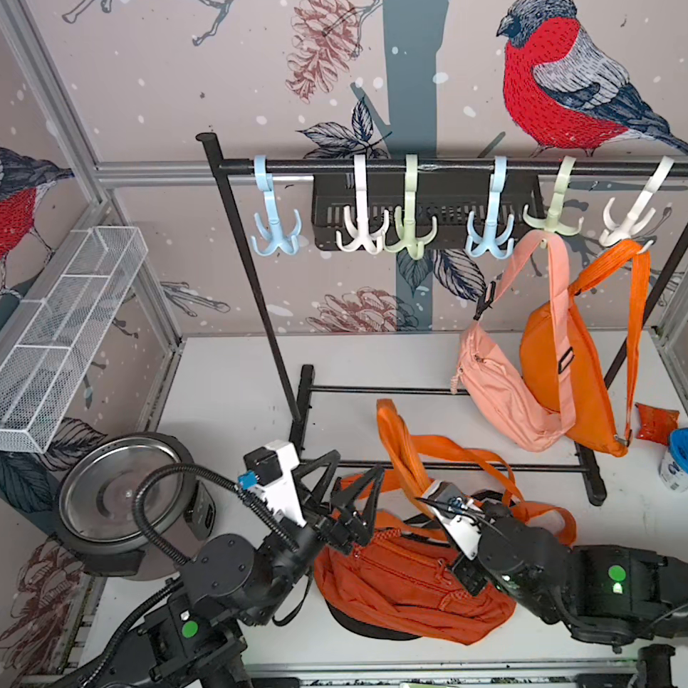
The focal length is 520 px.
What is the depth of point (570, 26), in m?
0.808
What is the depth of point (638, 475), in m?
0.991
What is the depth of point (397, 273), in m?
1.159
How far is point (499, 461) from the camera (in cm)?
97.3
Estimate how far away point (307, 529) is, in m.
0.565
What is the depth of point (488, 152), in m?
0.960
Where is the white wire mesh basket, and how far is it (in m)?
(66, 321), 0.825 m
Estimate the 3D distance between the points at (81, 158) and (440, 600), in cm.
95.9
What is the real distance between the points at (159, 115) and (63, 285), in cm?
34.1
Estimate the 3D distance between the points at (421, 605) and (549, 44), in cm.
90.5
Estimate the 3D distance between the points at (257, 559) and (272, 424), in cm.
59.9
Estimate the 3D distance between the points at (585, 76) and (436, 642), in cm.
92.9
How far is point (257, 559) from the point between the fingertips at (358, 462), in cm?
18.1
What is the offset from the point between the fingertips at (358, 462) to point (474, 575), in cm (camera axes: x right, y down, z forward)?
13.9, 13.1, -1.8
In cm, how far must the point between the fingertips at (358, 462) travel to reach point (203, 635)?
24.2
